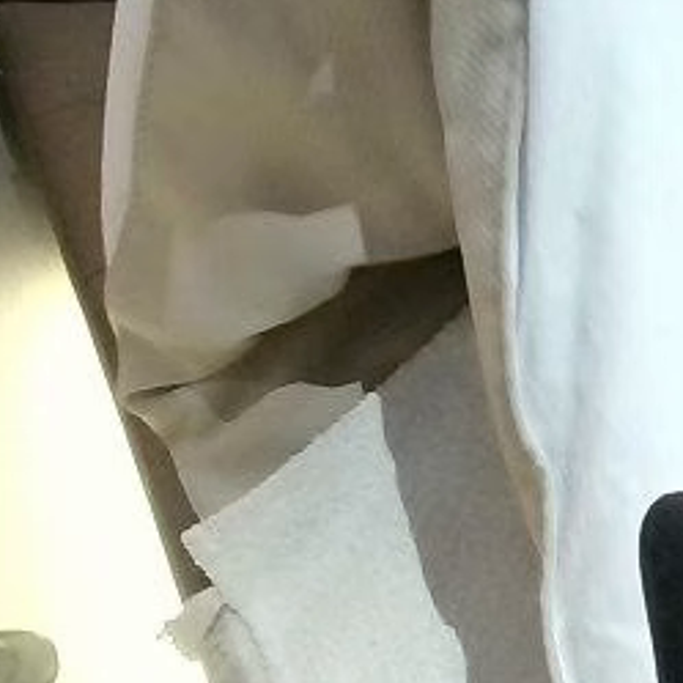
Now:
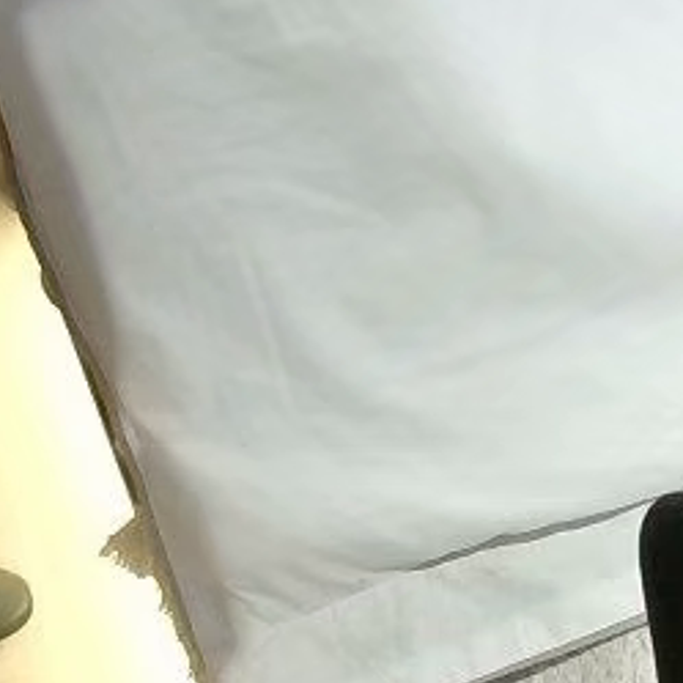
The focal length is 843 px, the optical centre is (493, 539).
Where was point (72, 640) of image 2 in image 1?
out of view
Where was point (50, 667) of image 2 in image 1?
out of view
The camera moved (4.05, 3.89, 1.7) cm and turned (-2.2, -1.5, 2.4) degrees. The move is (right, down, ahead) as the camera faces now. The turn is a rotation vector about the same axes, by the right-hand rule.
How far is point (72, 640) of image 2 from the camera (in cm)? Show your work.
Match in image 1: out of view, so can't triangulate
Estimated depth ≈ 64.2 cm
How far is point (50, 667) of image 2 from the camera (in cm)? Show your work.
Match in image 1: out of view, so can't triangulate
Estimated depth ≈ 63.0 cm
